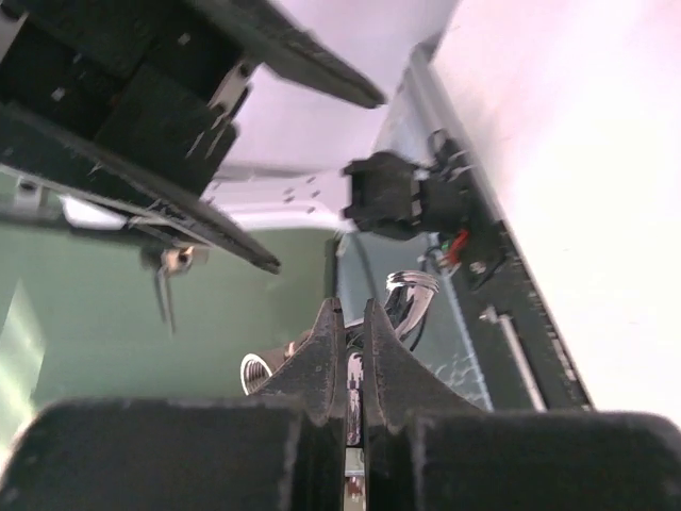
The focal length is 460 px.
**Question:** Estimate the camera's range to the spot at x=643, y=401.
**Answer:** 318 mm

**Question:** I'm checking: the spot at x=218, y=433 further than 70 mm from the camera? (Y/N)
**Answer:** N

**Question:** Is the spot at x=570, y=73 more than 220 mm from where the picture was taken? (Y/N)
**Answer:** Y

